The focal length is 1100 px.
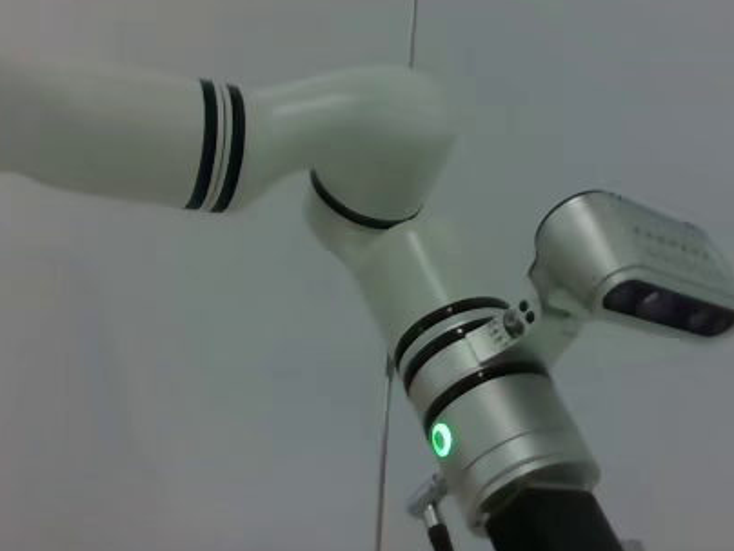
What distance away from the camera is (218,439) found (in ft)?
2.38

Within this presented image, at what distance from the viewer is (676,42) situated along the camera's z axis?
736 millimetres

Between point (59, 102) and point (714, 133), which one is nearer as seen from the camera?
point (59, 102)

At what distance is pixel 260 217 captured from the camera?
2.350ft

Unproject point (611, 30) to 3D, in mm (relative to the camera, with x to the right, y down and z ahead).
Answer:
(161, -162, 730)

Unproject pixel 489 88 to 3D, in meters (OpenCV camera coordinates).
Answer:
(0.080, -0.123, 0.724)

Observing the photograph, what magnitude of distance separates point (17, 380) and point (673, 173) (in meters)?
0.45

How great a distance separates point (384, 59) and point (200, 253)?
0.566 feet

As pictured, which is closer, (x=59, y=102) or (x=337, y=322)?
(x=59, y=102)

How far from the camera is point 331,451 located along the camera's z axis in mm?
733

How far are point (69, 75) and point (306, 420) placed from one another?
1.249ft

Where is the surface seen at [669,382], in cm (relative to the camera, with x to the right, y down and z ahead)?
(21.0, 7.5, 75.8)

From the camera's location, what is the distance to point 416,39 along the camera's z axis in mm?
716

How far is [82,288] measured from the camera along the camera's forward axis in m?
0.71

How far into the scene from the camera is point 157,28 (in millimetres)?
702

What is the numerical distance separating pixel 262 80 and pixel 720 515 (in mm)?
437

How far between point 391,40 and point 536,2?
99 millimetres

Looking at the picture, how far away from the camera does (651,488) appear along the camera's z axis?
2.508ft

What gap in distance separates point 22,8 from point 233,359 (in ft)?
0.83

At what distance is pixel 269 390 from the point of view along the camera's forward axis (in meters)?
0.72

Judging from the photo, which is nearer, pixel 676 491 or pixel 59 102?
pixel 59 102
